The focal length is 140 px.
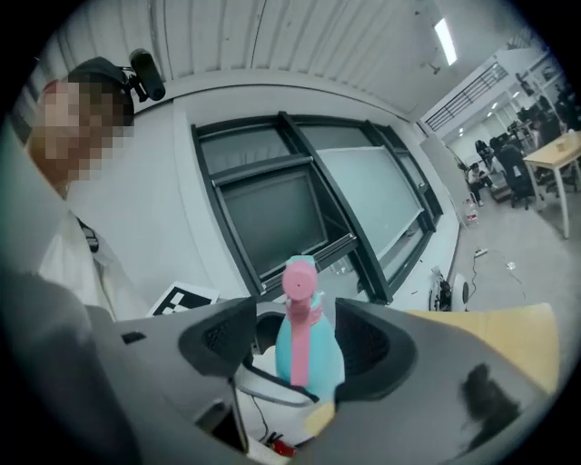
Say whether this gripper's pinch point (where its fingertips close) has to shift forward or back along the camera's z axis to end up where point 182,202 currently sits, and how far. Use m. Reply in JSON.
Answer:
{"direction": "forward", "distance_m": 0.426}

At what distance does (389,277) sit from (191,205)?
1.864m

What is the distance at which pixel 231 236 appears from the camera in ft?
2.577

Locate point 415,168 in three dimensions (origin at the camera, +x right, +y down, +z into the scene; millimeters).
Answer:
(2483, -1318, 2101)

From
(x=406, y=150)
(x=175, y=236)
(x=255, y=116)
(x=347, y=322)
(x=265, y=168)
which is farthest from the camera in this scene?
(x=406, y=150)

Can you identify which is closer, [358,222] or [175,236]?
[175,236]

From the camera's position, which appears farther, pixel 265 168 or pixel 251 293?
pixel 265 168

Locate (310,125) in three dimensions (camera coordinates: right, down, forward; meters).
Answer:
(0.210, -1.381, 1.500)

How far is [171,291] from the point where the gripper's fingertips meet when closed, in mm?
145

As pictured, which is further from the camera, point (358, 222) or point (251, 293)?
point (358, 222)

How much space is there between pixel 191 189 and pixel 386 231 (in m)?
1.727

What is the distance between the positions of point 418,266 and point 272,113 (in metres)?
2.390

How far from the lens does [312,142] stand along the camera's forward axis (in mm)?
1425

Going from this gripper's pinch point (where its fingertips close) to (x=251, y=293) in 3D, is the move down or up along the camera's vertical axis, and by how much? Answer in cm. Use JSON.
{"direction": "down", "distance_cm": 29.2}

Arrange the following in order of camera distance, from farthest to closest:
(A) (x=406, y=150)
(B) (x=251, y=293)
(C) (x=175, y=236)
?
1. (A) (x=406, y=150)
2. (B) (x=251, y=293)
3. (C) (x=175, y=236)

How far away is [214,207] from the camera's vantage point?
0.785 meters

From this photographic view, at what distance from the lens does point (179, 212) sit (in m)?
0.517

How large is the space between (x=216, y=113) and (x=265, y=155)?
646 millimetres

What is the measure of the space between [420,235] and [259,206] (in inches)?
96.72

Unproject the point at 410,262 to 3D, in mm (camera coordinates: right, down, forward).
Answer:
(1412, 363, 1342)

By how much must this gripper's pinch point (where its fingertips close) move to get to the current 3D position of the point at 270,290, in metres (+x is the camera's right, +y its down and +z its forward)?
(-0.131, 0.296, 0.688)

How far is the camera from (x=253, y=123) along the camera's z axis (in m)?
1.199

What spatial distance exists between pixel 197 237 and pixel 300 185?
98.8 cm

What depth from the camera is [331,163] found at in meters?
1.342

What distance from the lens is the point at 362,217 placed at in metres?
1.288

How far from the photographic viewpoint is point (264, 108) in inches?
44.58

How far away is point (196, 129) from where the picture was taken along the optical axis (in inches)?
36.89
